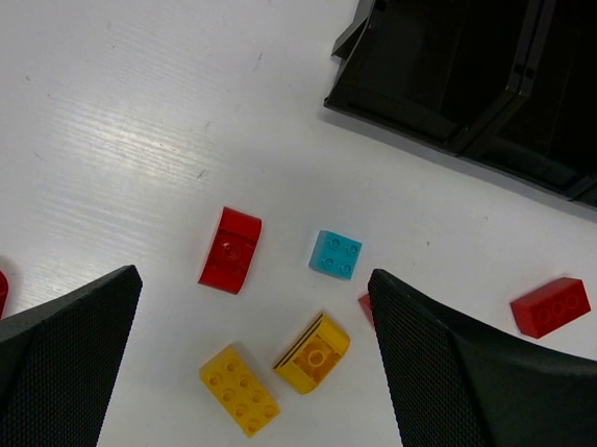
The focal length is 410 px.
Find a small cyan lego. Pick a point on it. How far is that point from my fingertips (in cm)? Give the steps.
Where the fingertips would meet: pixel (252, 275), depth ≈ 14.9 cm
Small cyan lego: pixel (336, 254), depth ≈ 32.1 cm
Forward = object depth - fingertip depth = 32.1 - 14.9 = 17.2 cm
Right of the fingertips ≈ 5.9 cm
Down from the fingertips ≈ 0.4 cm
Total distance = √(forward² + right² + down²) = √(17.2² + 5.9² + 0.4²) = 18.2 cm
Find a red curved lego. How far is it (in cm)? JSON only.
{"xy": [230, 249], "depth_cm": 30.4}
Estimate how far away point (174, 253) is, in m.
0.315
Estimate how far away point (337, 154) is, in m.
0.339
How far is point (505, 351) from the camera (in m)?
0.075
